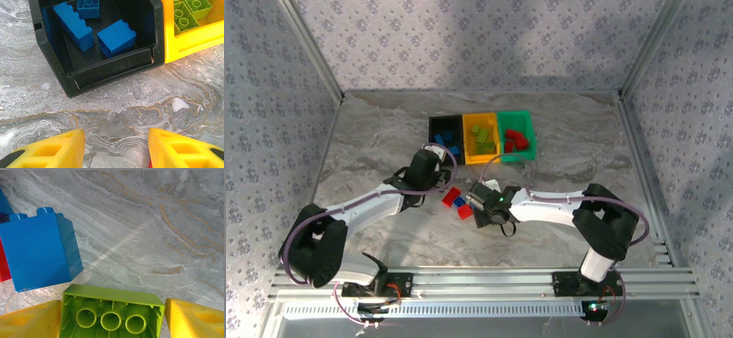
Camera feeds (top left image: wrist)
What's the distance from my viewpoint to the yellow bin seen at 189,38?
6.2 inches.
Give the depth of the black bin seen at 105,70 relative to the camera.
6.0 inches.
How far apart, point to point, are the black bin seen at 105,70 and the yellow bin seen at 189,38?
4.1 inches.
Which is the more faraway one, the spot at pixel 85,162 or the spot at pixel 136,38?
The spot at pixel 136,38.
Relative to the camera, is the spot at pixel 203,129 nearer than the spot at pixel 55,18?
Yes.
Depth of the spot at pixel 200,135 from the viewer?
6.5 inches.
